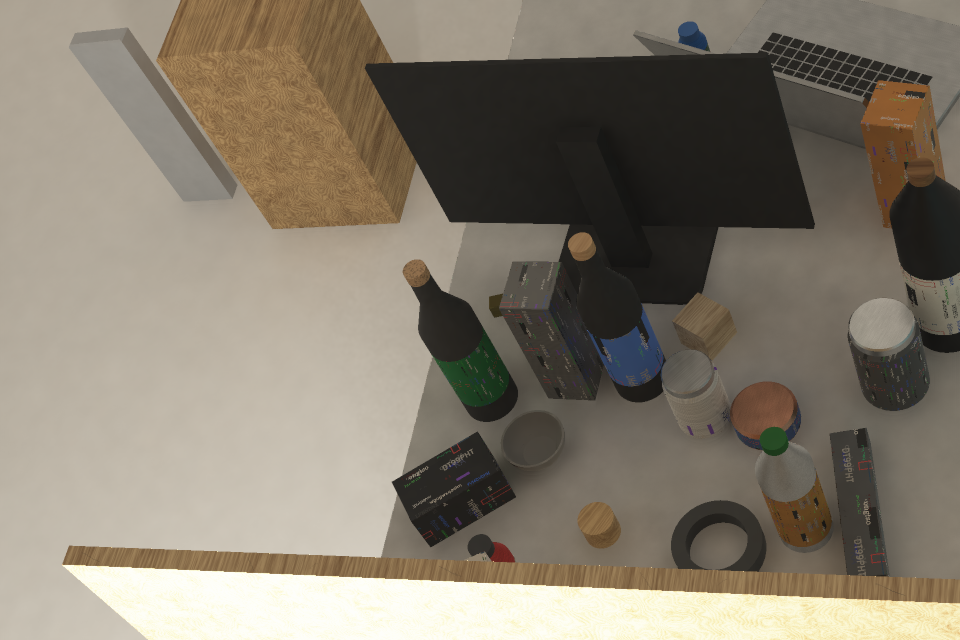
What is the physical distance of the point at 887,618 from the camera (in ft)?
4.159

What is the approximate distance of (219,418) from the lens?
139.65 inches

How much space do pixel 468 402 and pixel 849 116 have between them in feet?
2.057

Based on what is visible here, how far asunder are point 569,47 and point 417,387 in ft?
3.456

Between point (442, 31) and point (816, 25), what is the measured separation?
5.750ft

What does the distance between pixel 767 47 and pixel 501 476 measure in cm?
80.0

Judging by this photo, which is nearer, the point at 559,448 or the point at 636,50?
the point at 559,448

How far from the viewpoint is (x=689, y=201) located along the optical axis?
214.7 centimetres

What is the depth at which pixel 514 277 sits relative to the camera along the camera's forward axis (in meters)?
2.053

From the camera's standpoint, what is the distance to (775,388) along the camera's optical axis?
204.6 cm

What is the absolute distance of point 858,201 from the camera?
221.5 centimetres

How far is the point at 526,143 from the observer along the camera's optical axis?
7.012 ft

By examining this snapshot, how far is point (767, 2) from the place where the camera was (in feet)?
8.107

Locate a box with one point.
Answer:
(453, 489)

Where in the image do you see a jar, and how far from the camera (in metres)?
[696,394], 1.998 metres

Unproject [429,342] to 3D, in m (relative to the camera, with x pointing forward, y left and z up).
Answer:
(2.071, 0.064, -0.029)

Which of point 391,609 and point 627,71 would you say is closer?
point 391,609

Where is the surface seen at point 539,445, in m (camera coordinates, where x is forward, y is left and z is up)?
(2.152, -0.079, -0.166)

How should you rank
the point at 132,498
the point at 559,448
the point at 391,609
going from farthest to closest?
the point at 132,498, the point at 559,448, the point at 391,609
